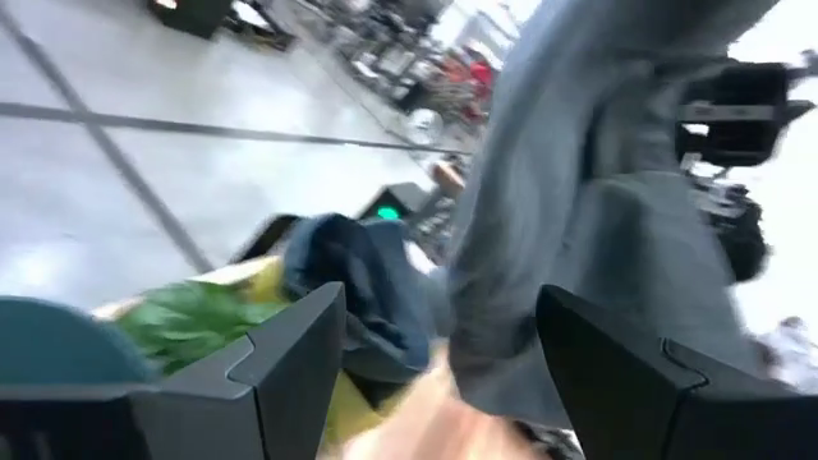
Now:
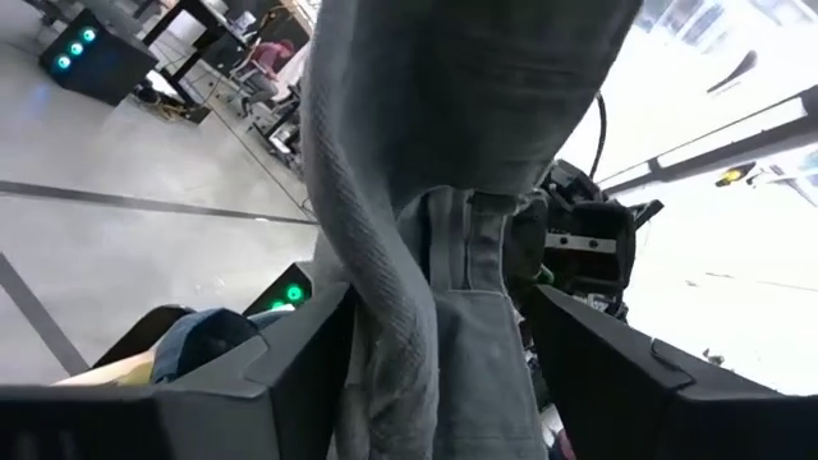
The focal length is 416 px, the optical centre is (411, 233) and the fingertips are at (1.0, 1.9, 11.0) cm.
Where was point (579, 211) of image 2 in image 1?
[728, 76]
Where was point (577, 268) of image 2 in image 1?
[718, 142]
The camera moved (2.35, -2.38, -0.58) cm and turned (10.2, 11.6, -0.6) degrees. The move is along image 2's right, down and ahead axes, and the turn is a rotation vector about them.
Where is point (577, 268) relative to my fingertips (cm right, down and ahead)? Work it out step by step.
Same point in image 1: (718, 142)
Lens distortion: too large to triangulate
Estimated depth ≈ 30.5 cm
Right of the camera = (x - centre x) * depth / focal length = (577 - 411) * 30.5 / 416 = 12.2 cm
Down from the camera = (y - centre y) * depth / focal length = (268 - 233) * 30.5 / 416 = 2.6 cm
From the fingertips = (right, down, depth) - fingertips = (12.2, 2.6, 30.5) - (1.0, 1.9, 11.0) = (11.2, 0.7, 19.5) cm
Between the fingers? no
